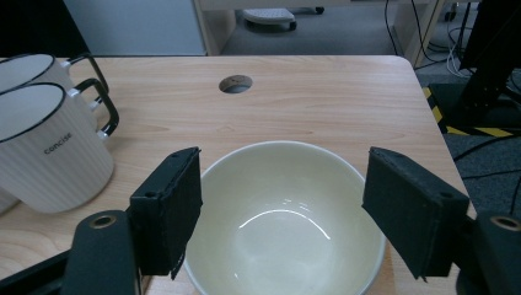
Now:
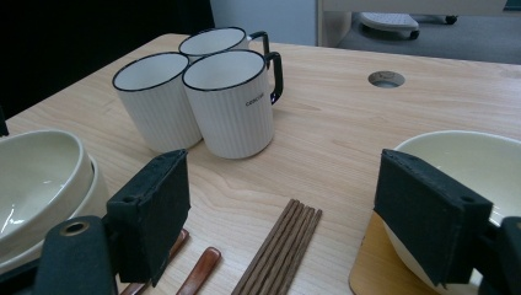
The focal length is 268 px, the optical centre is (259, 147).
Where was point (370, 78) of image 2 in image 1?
[222, 84]
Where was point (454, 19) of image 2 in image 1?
[321, 9]
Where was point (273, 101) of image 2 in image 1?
[108, 132]
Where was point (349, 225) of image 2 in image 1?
hidden
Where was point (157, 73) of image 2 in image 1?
out of view
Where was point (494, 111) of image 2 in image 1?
[324, 102]
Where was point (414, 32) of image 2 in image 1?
[292, 23]
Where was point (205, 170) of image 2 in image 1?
[27, 234]
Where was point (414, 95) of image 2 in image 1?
[260, 97]
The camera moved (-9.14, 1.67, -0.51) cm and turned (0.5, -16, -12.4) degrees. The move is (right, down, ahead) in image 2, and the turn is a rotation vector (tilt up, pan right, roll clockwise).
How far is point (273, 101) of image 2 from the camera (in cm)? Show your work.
In image 1: (108, 132)
Lens distortion: small
With the camera's turn undone = (108, 132) rotated by (-0.5, 16, 12.4) degrees = (200, 115)
Disparity in x = 200 - 273 = -73 px
Pixels from centre = 200 - 259 = -59 px
Depth = (focal length * move right - pixels from centre * move ahead) / disparity = (268 * (-9.14) - (-59) * (-0.51)) / (-73) = (-2449.52 - 30.09) / (-73) = -2479.61 / (-73) = 34.0 cm
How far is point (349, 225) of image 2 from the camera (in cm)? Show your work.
In image 1: hidden, so can't triangulate
Depth: about 22.9 cm
